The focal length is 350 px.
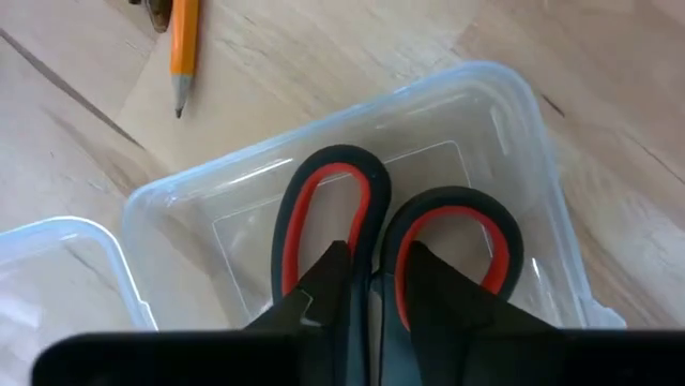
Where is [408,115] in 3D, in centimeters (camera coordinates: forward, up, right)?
(10.4, 2.4, 1.9)

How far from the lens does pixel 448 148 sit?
0.104m

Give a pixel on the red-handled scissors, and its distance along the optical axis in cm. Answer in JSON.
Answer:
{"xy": [401, 241], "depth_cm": 10.1}

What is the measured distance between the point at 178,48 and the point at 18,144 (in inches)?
2.77

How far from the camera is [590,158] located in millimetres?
99

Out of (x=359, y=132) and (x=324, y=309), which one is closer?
(x=324, y=309)

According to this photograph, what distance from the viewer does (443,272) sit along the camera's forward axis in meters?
0.081

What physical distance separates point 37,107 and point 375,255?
0.124m

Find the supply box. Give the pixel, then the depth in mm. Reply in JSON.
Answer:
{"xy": [514, 118], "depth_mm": 100}

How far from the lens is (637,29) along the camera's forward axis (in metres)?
0.091

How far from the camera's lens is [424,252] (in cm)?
9.4

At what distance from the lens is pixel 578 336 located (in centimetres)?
3.5

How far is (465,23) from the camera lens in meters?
0.097

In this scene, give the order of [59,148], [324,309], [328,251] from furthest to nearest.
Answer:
[59,148]
[328,251]
[324,309]

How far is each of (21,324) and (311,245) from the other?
0.404 feet

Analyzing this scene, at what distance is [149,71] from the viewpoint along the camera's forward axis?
11.1cm

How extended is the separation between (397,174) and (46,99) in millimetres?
120

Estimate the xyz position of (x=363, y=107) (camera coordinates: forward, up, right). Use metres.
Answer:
(0.105, 0.027, 0.005)

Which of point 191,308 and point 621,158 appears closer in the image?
point 621,158
